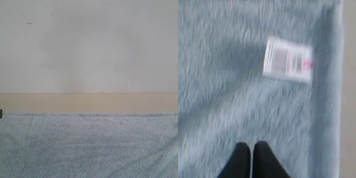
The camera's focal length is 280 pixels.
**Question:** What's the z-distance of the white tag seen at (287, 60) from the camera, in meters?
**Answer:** 0.232

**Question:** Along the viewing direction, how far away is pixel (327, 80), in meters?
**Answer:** 0.230

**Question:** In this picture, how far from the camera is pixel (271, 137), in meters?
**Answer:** 0.224

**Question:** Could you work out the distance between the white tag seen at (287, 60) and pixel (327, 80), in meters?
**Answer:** 0.036

